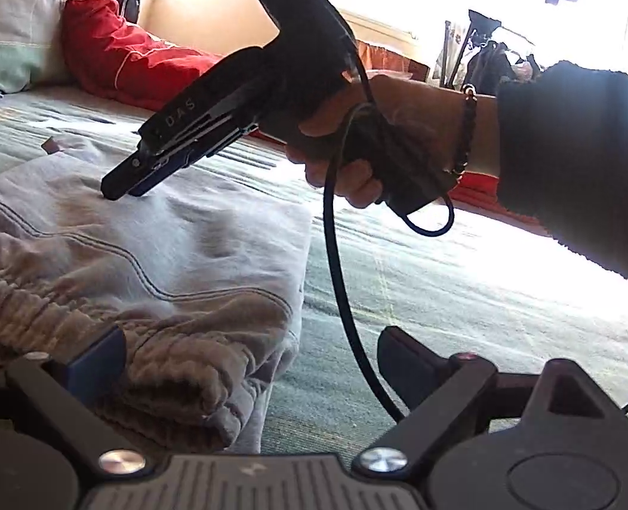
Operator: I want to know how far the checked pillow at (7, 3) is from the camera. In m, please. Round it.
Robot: Close to 0.59 m.
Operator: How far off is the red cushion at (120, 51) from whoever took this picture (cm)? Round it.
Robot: The depth is 85 cm.
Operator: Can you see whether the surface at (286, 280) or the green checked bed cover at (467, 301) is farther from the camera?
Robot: I think the green checked bed cover at (467, 301).
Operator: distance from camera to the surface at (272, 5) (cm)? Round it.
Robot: Estimated at 22 cm.
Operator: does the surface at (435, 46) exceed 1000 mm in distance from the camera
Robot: Yes
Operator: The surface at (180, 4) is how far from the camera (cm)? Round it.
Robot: Estimated at 223 cm.
